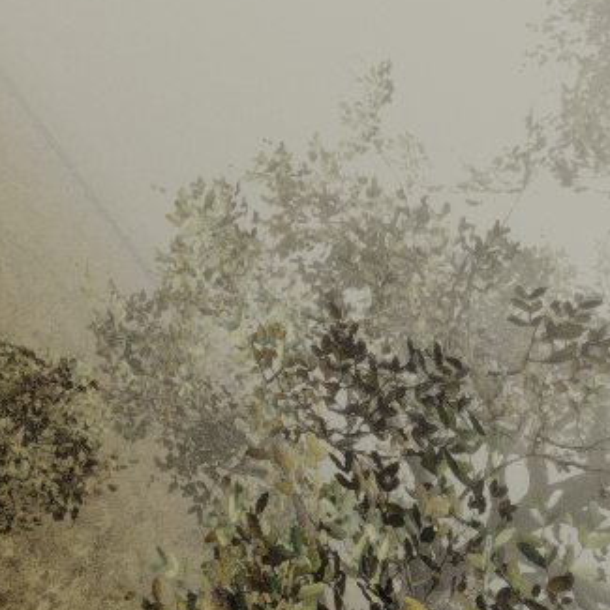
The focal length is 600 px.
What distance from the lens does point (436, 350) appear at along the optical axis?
16.1 feet

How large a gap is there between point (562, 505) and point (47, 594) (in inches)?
287

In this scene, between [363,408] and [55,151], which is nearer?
[363,408]

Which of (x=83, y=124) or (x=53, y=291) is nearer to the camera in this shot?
(x=53, y=291)

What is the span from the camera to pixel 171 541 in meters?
14.7

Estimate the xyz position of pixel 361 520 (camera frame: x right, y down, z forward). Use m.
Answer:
(0.41, 1.76, 5.54)

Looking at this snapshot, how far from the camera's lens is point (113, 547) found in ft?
38.1

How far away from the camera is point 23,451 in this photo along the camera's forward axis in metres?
6.91

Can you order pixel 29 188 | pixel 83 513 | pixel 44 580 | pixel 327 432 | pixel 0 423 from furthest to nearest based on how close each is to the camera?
pixel 29 188
pixel 83 513
pixel 44 580
pixel 0 423
pixel 327 432

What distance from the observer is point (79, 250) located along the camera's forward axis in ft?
76.5

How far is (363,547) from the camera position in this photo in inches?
176

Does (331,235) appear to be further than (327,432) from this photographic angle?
Yes

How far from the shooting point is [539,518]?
506 cm

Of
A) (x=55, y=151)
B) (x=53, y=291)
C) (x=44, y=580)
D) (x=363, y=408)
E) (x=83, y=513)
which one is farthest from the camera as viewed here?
(x=55, y=151)

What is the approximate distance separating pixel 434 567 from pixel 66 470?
5.19 metres

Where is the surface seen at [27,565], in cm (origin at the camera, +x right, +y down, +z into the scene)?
(-380, 344, 828)

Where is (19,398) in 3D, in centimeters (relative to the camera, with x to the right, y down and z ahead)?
(-347, 110, 708)

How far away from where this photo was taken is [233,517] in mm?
5269

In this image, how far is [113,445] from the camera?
1392 centimetres

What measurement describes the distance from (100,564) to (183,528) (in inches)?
179

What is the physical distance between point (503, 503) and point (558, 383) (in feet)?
5.52

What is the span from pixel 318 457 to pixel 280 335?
105cm
